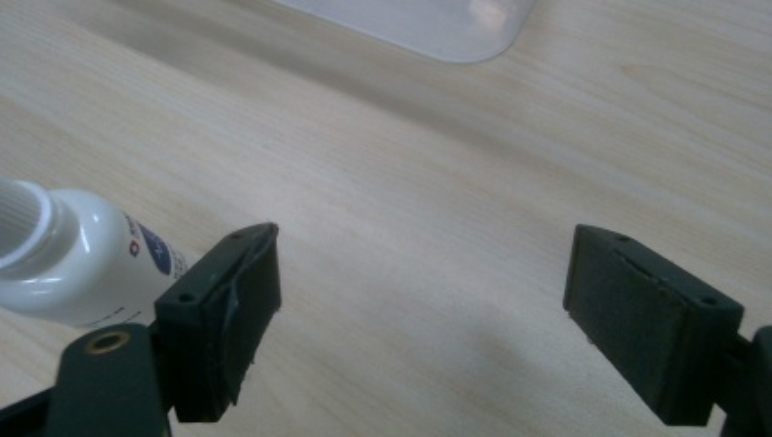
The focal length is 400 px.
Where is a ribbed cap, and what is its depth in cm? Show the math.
Location: (24, 201)
Endpoints: (26, 182), (26, 255)
Size in pixels = 255 - 182 = 73 px
Physical size ~ 1.5 cm
Depth = focal length * physical size / size in pixels = 400 * 1.5 / 73 = 8.2 cm
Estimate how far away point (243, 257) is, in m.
0.078
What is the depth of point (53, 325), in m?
0.135
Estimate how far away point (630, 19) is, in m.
0.181
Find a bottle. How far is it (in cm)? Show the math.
Location: (90, 268)
Endpoints: (73, 325), (98, 197)
Size in pixels = sqrt((98 - 73)**2 + (325 - 197)**2) = 130 px
Physical size ~ 3.0 cm
Depth = focal length * physical size / size in pixels = 400 * 3.0 / 130 = 9.2 cm
